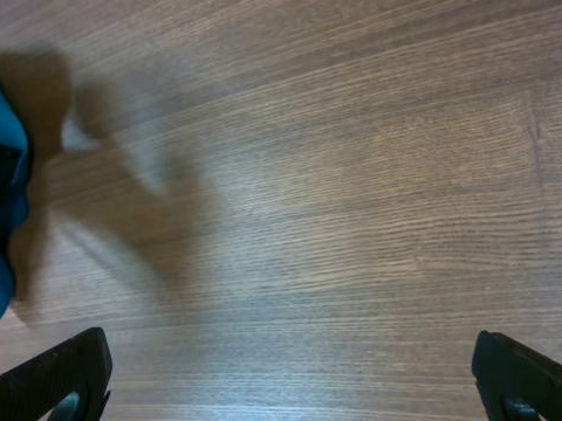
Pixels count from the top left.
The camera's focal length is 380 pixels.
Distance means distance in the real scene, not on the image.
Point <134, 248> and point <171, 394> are twelve centimetres apart.
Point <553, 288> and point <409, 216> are nine centimetres apart.
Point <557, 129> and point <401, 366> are seventeen centimetres apart.
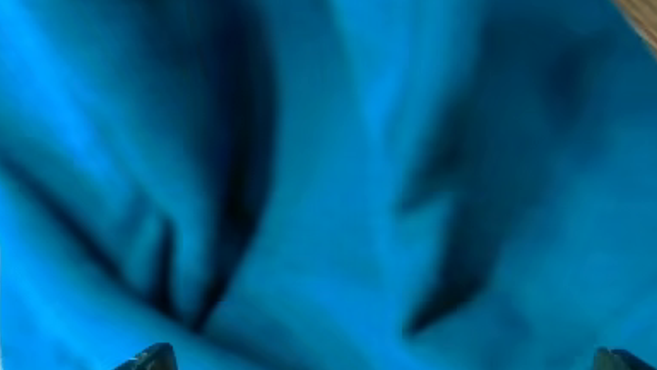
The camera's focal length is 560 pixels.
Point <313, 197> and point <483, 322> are six centimetres apart.
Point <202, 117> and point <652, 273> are thirteen centimetres apart.
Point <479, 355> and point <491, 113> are six centimetres apart.
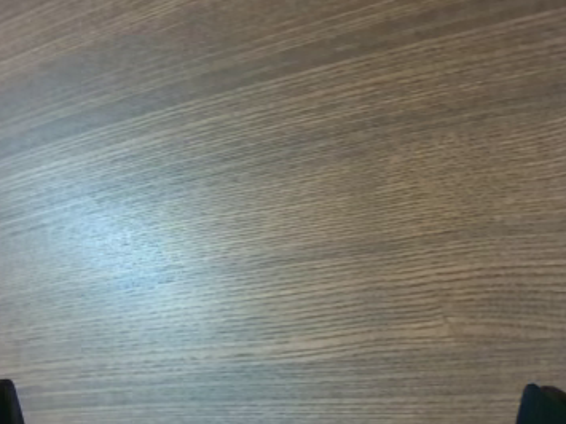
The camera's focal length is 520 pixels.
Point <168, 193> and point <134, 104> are six centimetres apart.
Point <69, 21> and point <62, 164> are nine centimetres apart.
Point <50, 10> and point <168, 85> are eleven centimetres apart.
